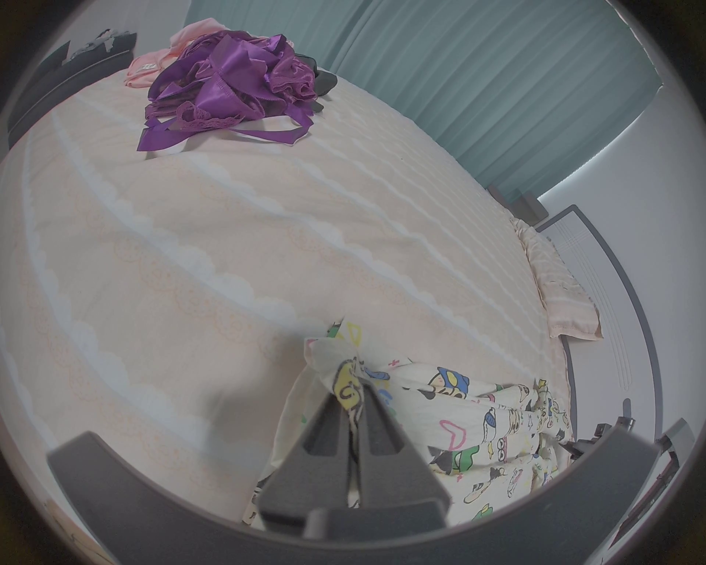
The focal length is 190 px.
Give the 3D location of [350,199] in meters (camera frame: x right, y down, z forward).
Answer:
(-0.002, -0.087, 0.192)

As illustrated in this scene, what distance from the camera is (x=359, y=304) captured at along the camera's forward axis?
13.6 cm

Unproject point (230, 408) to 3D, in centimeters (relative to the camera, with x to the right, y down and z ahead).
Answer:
(-6.0, 6.3, 7.4)

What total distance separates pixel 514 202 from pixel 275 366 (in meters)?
1.937

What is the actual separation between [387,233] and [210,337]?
0.565ft

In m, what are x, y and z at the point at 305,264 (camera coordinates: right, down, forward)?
(-0.033, -0.013, 0.132)

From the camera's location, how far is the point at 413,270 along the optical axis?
0.185m

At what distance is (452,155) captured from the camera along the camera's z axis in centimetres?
108.3

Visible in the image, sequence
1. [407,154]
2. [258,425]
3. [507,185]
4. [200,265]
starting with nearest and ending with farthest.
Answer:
[258,425]
[200,265]
[407,154]
[507,185]

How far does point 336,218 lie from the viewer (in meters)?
0.168

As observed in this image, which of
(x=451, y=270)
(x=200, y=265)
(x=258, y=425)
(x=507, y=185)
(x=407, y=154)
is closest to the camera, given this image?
(x=258, y=425)

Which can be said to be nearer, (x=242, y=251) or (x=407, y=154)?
(x=242, y=251)

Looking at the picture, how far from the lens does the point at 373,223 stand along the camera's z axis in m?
0.190

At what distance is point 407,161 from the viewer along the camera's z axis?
0.357m

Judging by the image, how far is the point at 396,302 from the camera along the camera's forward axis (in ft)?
0.510

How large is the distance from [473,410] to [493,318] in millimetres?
160

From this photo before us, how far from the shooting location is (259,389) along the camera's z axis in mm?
85

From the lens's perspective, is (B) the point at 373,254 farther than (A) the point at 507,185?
No

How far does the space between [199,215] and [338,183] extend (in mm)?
142

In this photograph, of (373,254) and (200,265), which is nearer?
(200,265)

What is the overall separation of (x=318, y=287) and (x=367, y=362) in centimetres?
5.9

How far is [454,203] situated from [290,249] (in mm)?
408

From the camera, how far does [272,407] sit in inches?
3.30
